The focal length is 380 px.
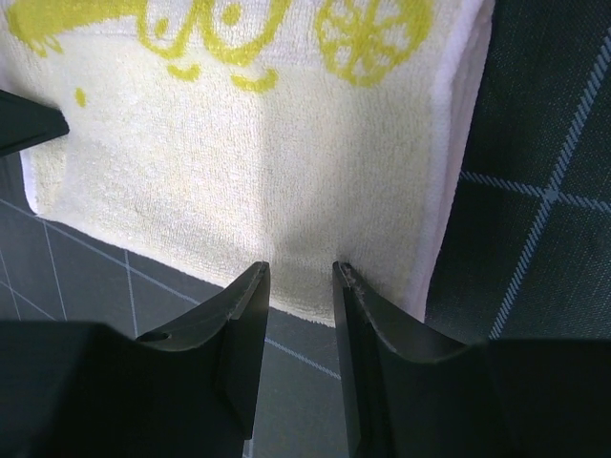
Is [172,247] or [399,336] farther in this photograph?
[172,247]

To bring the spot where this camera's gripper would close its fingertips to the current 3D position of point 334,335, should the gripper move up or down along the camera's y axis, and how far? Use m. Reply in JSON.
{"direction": "down", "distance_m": 0.032}

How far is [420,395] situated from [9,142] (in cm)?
24.1

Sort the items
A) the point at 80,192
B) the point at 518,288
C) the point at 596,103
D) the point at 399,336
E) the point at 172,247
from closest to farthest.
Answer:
1. the point at 399,336
2. the point at 596,103
3. the point at 518,288
4. the point at 172,247
5. the point at 80,192

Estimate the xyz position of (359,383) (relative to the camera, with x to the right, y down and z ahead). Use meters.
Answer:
(0.012, 0.036, 0.087)

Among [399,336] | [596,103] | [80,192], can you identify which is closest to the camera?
[399,336]

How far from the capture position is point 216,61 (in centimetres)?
14.2

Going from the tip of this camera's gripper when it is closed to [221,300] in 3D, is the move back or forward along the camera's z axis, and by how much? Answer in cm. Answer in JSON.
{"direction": "back", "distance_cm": 4.8}

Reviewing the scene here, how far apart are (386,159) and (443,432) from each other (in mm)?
95

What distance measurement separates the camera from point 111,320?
28.8 cm

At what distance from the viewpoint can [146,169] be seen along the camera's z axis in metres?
0.189

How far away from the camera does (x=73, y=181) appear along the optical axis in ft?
0.748

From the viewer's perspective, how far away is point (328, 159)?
0.446 ft

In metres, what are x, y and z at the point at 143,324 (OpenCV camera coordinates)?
(-0.116, 0.068, 0.264)

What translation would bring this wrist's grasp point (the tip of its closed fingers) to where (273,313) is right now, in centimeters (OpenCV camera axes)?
(-1.4, 2.5, 4.1)

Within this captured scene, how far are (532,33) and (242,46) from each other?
3.61 inches

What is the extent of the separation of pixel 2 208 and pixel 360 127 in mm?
355

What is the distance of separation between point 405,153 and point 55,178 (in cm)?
22.3

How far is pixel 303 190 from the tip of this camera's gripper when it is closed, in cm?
3.3

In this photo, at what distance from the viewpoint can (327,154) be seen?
0.135m

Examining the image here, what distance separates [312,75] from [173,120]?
0.074m

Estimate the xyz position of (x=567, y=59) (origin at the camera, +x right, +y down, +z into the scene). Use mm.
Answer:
(70, -46, 100)

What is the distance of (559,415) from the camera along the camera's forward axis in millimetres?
30

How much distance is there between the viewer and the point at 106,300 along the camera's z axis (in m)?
0.282

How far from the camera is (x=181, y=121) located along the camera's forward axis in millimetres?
164

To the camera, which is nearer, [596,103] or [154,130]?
[596,103]

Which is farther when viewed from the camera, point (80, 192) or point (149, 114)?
point (80, 192)
